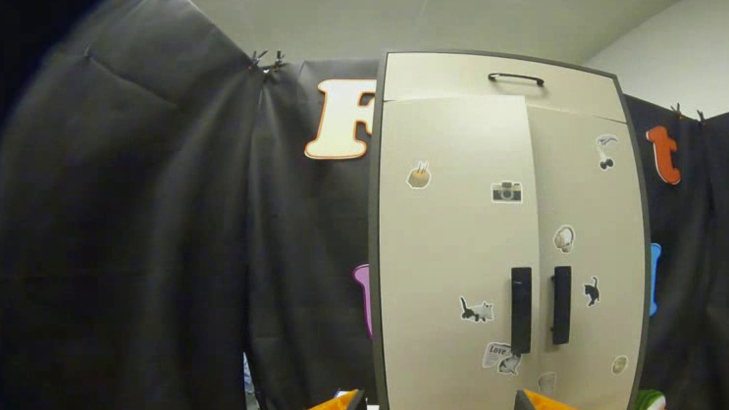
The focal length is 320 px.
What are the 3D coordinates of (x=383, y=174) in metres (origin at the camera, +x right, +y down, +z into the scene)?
(0.028, -0.057, 0.503)

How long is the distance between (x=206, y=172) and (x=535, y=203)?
28.73 inches

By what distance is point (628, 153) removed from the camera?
445 millimetres

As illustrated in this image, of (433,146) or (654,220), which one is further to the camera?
(654,220)

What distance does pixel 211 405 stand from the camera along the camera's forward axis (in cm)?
54.9

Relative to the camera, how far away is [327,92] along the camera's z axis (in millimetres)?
926

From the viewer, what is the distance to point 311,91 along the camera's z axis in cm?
94.1

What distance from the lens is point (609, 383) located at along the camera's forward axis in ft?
1.144

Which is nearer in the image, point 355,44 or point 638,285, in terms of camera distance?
point 638,285

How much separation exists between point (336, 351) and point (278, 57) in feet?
3.674

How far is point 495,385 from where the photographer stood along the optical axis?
1.281ft

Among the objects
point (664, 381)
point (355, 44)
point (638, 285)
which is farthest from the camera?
point (355, 44)

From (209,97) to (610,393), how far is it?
120.7 cm

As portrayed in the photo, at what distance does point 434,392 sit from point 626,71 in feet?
8.336

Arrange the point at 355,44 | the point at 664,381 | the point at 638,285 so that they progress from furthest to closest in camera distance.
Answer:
the point at 355,44, the point at 664,381, the point at 638,285

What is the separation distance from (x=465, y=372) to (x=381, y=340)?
0.148 metres

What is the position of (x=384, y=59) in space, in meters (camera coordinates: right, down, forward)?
(0.020, -0.341, 0.583)

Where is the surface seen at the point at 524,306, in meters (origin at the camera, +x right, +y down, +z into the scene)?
(0.230, 0.165, 0.389)

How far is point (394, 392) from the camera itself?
419 millimetres

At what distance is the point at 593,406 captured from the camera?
13.47 inches

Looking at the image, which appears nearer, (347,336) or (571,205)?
(571,205)

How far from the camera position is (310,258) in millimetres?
840

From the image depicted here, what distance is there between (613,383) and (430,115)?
66.1 centimetres
